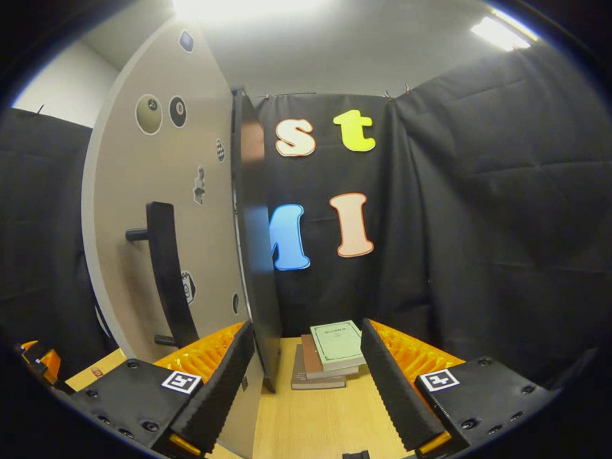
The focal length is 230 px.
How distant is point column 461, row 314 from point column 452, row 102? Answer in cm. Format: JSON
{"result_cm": 90.1}
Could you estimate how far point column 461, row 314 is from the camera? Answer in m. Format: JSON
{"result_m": 0.602}
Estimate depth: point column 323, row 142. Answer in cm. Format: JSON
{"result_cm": 90.9}
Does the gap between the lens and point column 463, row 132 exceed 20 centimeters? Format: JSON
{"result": true}
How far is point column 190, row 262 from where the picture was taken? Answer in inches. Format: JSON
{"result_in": 9.4}
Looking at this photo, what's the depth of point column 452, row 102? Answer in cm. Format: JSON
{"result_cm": 57.9}
